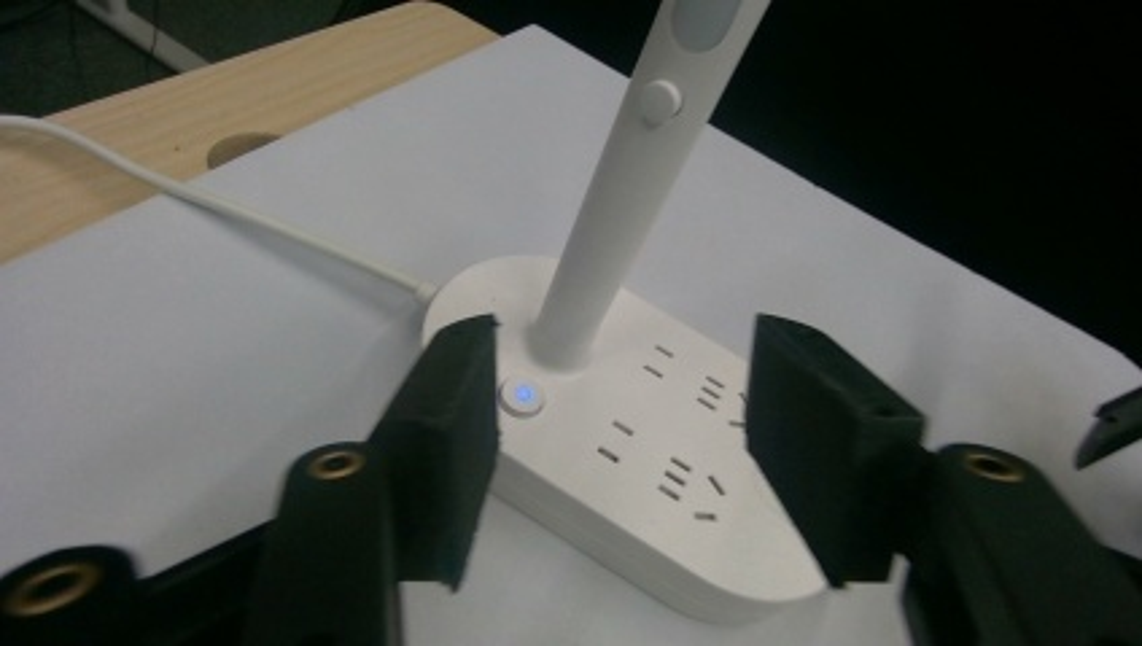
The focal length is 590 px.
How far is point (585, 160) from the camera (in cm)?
36.6
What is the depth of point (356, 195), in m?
0.29
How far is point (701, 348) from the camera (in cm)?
24.8
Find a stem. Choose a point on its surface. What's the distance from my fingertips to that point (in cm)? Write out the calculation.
Where the fingertips would meet: at (621, 362), depth ≈ 11.4 cm
Stem: at (607, 227), depth ≈ 16.9 cm
Forward = object depth − fingertip depth = 16.9 − 11.4 = 5.5 cm
Right of the fingertips ≈ 0.1 cm
Down from the fingertips ≈ -3.5 cm
Straight-line distance = √(forward² + right² + down²) = √(5.5² + 0.1² + (-3.5)²) = 6.5 cm
